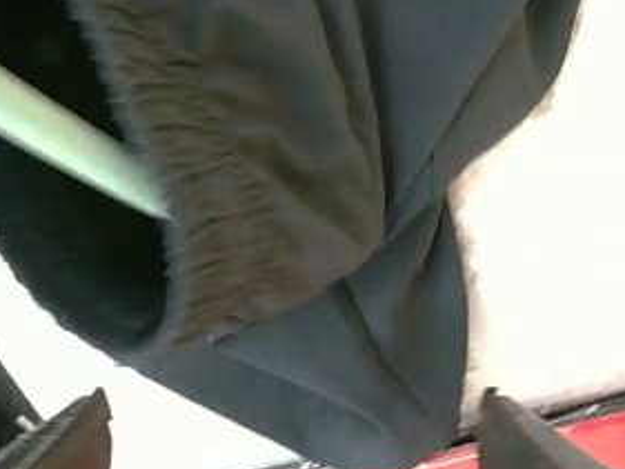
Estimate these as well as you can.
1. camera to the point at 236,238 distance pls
0.188 m
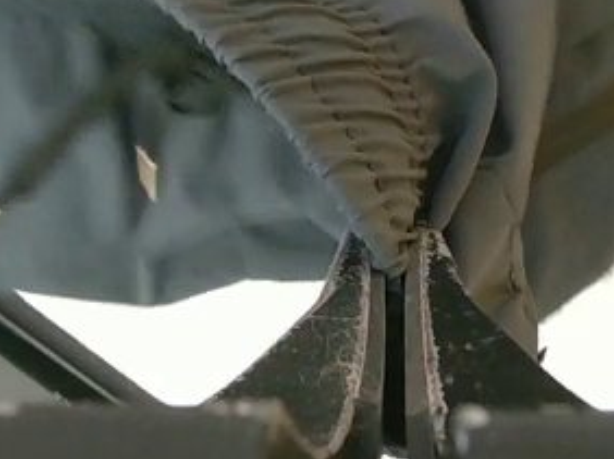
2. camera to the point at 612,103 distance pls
0.271 m
